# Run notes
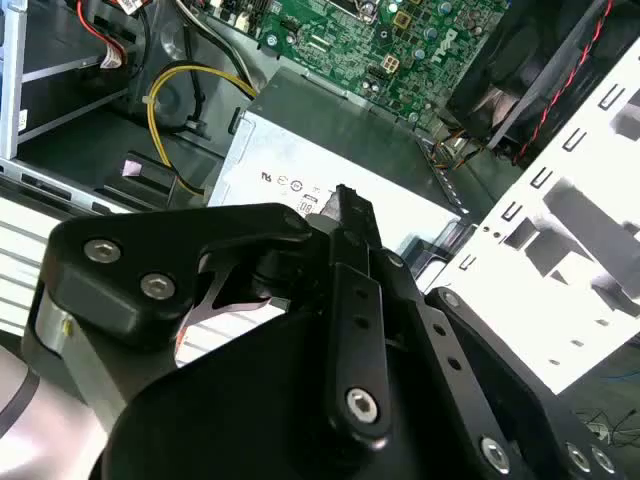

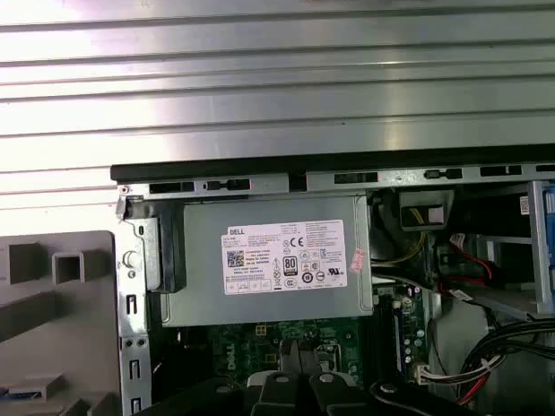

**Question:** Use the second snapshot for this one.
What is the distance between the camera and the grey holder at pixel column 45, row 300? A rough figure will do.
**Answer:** ~352 mm

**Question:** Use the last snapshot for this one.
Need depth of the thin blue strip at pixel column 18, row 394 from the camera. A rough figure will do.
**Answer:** ~337 mm

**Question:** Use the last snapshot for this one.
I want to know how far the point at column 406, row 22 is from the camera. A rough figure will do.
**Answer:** ~395 mm

